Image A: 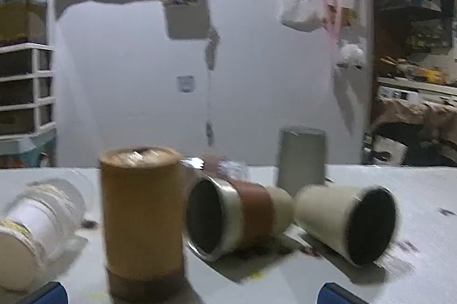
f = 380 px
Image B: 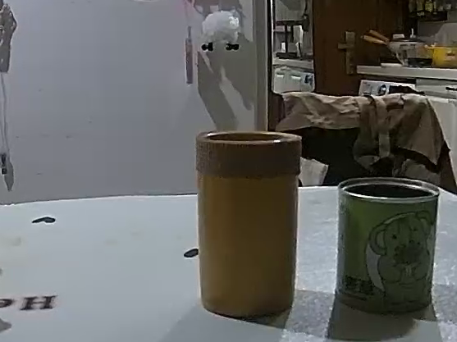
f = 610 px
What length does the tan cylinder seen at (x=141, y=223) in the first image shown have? Approx. 12.9 centimetres
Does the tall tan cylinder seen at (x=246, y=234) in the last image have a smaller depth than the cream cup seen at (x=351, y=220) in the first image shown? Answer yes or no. No
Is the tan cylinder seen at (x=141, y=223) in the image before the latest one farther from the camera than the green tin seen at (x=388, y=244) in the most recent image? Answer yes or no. No
